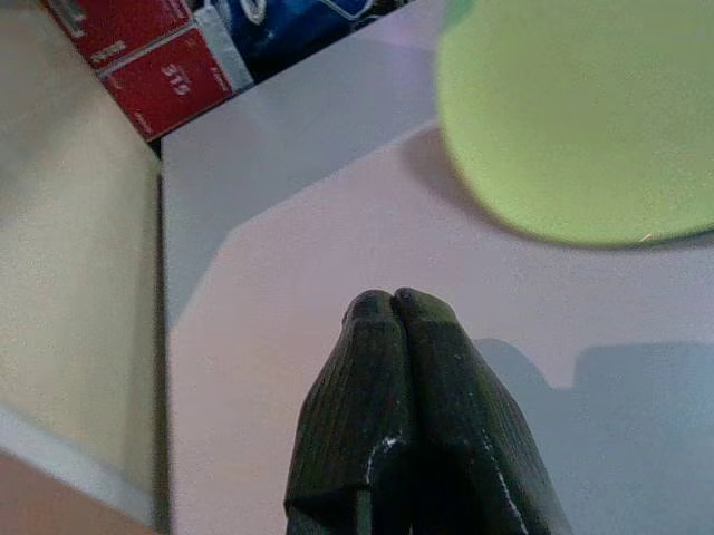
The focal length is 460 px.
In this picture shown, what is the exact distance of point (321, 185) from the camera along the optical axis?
1.078ft

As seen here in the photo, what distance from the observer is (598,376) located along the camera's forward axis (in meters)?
0.145

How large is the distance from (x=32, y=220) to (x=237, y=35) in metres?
0.524

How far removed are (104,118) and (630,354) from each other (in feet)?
2.001

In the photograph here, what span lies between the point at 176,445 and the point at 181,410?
0.060ft

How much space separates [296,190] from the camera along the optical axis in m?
0.339

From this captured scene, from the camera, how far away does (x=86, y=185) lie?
388 millimetres

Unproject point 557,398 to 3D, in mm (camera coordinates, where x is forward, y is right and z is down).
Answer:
(145, 62, 41)

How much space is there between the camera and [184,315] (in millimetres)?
272

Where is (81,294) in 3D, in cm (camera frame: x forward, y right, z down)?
(28.7, -17.7, 1.6)

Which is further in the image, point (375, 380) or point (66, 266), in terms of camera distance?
point (66, 266)

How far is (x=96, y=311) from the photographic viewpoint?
0.957 feet

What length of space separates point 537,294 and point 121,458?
219 millimetres

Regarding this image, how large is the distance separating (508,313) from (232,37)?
0.685 m

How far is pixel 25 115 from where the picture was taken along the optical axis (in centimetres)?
35.8

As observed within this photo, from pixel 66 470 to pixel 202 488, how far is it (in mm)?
70

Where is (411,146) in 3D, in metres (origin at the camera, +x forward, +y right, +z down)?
(0.315, 0.034, -0.085)

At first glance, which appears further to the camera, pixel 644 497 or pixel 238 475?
pixel 238 475

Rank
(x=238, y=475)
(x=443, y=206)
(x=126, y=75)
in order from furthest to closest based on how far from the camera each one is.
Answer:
(x=126, y=75) > (x=443, y=206) > (x=238, y=475)

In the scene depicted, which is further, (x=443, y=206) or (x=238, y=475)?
(x=443, y=206)

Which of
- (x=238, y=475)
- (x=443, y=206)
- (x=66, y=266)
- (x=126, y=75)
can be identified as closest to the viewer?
(x=238, y=475)

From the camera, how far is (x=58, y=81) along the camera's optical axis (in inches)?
18.61

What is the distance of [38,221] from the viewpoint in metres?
0.289
